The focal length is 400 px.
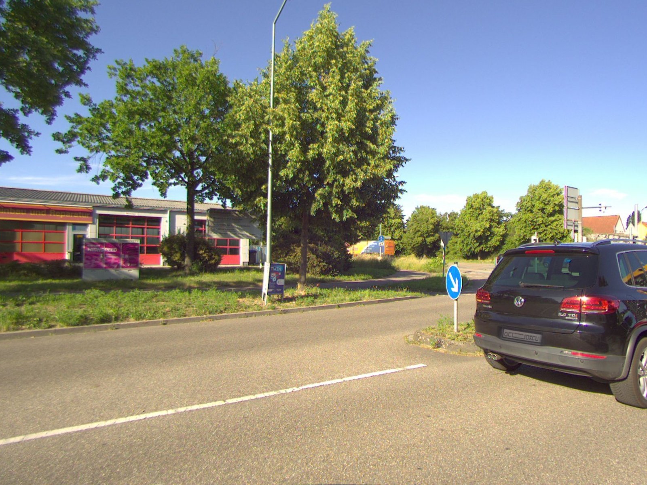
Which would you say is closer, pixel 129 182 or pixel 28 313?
pixel 28 313

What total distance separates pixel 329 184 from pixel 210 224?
38.3ft

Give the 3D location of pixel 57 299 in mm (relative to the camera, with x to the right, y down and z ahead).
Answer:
(-6633, 1373, 10292)

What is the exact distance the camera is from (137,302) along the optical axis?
32.6 ft

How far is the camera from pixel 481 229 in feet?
221

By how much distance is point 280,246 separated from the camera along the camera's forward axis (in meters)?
22.2

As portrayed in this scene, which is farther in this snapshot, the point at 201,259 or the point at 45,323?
the point at 201,259

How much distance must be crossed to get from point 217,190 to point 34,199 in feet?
46.9

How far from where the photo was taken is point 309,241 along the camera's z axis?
22497mm

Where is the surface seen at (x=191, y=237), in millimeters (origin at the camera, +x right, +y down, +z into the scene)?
(-6425, -216, 19784)

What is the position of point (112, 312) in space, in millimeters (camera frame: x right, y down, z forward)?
(-4817, 1531, 9345)

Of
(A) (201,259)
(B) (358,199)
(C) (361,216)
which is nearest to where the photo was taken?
(B) (358,199)

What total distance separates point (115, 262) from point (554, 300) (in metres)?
16.9

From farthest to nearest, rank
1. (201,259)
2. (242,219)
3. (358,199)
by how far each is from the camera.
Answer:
(242,219) → (201,259) → (358,199)

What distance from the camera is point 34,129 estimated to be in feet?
32.9

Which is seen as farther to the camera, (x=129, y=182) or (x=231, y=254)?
(x=231, y=254)

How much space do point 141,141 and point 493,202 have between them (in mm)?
65789

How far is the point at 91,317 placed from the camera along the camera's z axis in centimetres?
889

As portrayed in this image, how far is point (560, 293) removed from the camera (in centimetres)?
386

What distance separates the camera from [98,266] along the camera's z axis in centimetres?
1654

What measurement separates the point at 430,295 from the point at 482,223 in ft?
183

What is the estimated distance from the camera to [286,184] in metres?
12.8

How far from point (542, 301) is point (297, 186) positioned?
11755 millimetres
